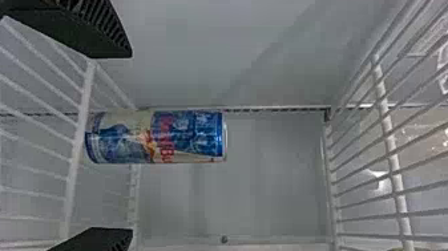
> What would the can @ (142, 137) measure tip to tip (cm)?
Roughly 13.1 cm
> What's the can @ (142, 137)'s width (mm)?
Roughly 50 mm
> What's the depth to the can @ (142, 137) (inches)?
Roughly 10.5 in
